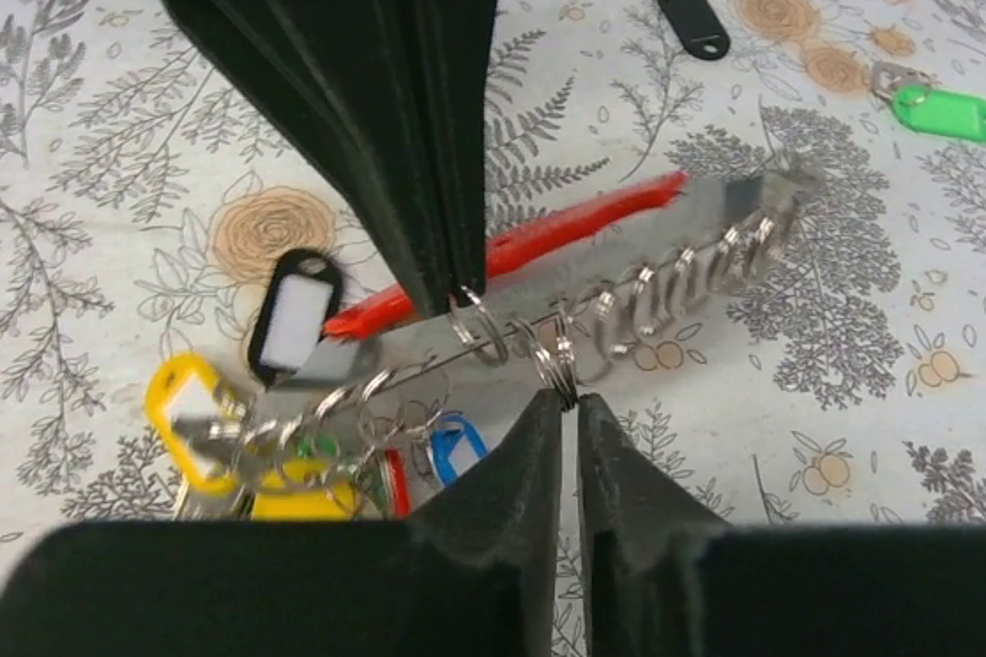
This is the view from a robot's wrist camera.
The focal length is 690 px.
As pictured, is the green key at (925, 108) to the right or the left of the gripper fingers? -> right
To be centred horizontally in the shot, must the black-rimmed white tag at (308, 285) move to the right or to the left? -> right
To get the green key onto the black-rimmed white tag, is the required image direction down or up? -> down
